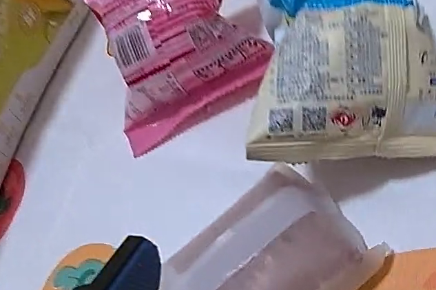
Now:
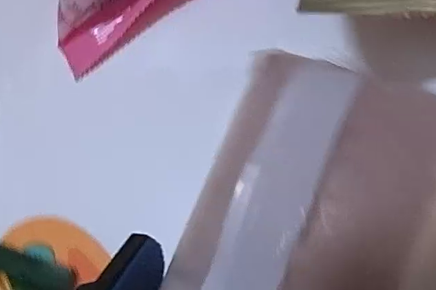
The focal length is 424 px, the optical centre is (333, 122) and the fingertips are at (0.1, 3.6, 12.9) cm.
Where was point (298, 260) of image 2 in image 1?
out of view
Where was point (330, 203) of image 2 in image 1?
[261, 272]
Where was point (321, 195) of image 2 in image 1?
[257, 266]
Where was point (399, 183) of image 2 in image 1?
[297, 269]
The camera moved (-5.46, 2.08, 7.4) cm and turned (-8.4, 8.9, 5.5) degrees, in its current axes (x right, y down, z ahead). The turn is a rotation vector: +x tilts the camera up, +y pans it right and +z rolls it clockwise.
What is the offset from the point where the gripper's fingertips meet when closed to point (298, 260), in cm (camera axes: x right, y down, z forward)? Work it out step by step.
Match in image 1: out of view, so can't triangulate
Depth: about 12.3 cm
Right of the camera: about -1.1 cm
Down from the camera: about 4.2 cm
Offset = (right, down, depth) - fingertips = (-1.1, 4.2, 12.3) - (0.1, 3.6, 12.9) = (-1.2, 0.6, -0.6) cm
Between the fingers? yes
